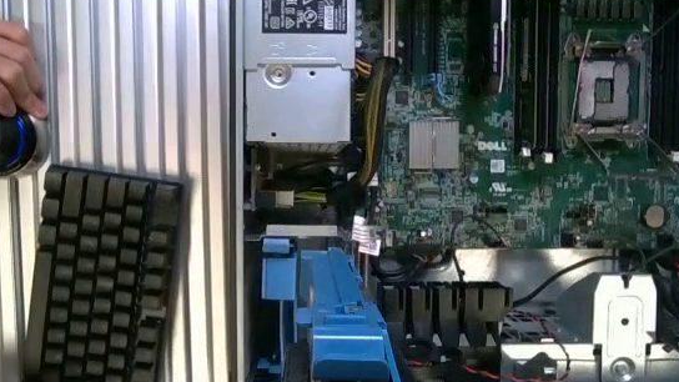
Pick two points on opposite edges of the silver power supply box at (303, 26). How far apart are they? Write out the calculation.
True size ≈ 6.6 cm
Opposite edges: (245, 26), (355, 26)
Size in the image = 355 - 245 = 110 px
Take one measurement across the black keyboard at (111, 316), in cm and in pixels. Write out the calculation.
True size ≈ 12.0 cm
Opposite edges: (31, 307), (165, 323)
Size in the image = √((165 - 31)² + (323 - 307)²) = 135 px
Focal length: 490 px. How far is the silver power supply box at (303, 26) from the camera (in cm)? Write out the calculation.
Depth = focal length · true size / size in the image = 490 · 6.6 / 110 = 29.4 cm
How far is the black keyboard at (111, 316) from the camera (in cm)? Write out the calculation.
Depth = focal length · true size / size in the image = 490 · 12.0 / 135 = 43.6 cm
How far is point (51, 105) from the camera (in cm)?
46.6
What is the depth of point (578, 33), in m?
0.439
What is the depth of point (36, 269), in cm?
43.7
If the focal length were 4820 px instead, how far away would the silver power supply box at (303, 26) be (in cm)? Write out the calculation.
Depth = focal length · true size / size in the image = 4820 · 6.6 / 110 = 289.2 cm
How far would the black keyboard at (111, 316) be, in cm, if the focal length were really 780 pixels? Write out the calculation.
Depth = focal length · true size / size in the image = 780 · 12.0 / 135 = 69.3 cm
